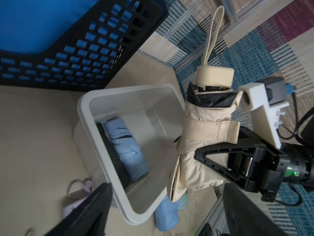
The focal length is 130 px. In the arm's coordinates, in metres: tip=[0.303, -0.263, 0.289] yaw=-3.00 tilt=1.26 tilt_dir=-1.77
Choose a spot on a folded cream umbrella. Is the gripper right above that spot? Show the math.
Folded cream umbrella: pixel (207, 130)
Spot straight below the gripper: (68, 207)
Offset right in the image ≈ 0.073 m
Offset up in the image ≈ 0.075 m
Image right, in the arm's axes = (cos(yaw), sin(yaw)) = (cos(-3.00), sin(-3.00)) = (-0.990, -0.141)
Image up, in the arm's axes = (-sin(yaw), cos(yaw)) = (0.141, -0.990)
Move = offset right * image right + offset up * image up = 0.073 * (-0.990, -0.141) + 0.075 * (0.141, -0.990) = (-0.062, -0.085) m
Goal = tip + move = (0.303, -0.263) + (-0.062, -0.085) = (0.241, -0.348) m
Length of the move = sqrt((-0.062)^2 + (-0.085)^2) = 0.105 m
Lined up (within 0.02 m)? 0.105 >= 0.02, so no
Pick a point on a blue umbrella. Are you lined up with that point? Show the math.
Blue umbrella: pixel (125, 147)
Spot straight below the gripper: (68, 207)
Offset right in the image ≈ 0.072 m
Offset up in the image ≈ 0.123 m
Image right, in the arm's axes = (cos(yaw), sin(yaw)) = (cos(-3.00), sin(-3.00)) = (-0.990, -0.141)
Image up, in the arm's axes = (-sin(yaw), cos(yaw)) = (0.141, -0.990)
Move = offset right * image right + offset up * image up = 0.072 * (-0.990, -0.141) + 0.123 * (0.141, -0.990) = (-0.054, -0.132) m
Goal = tip + move = (0.303, -0.263) + (-0.054, -0.132) = (0.249, -0.395) m
Length of the move = sqrt((-0.054)^2 + (-0.132)^2) = 0.143 m
Lined up (within 0.02 m)? 0.143 >= 0.02, so no
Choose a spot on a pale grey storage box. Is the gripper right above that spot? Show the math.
Pale grey storage box: pixel (84, 114)
Spot straight below the gripper: (68, 207)
Offset right in the image ≈ -0.052 m (measured in the arm's xy plane; from this camera angle, the point appears right of the landing spot)
Offset up in the image ≈ 0.101 m
Image right, in the arm's axes = (cos(yaw), sin(yaw)) = (cos(-3.00), sin(-3.00)) = (-0.990, -0.141)
Image up, in the arm's axes = (-sin(yaw), cos(yaw)) = (0.141, -0.990)
Move = offset right * image right + offset up * image up = -0.052 * (-0.990, -0.141) + 0.101 * (0.141, -0.990) = (0.066, -0.093) m
Goal = tip + move = (0.303, -0.263) + (0.066, -0.093) = (0.369, -0.356) m
Length of the move = sqrt(0.066^2 + (-0.093)^2) = 0.114 m
Lined up (within 0.02 m)? 0.114 >= 0.02, so no
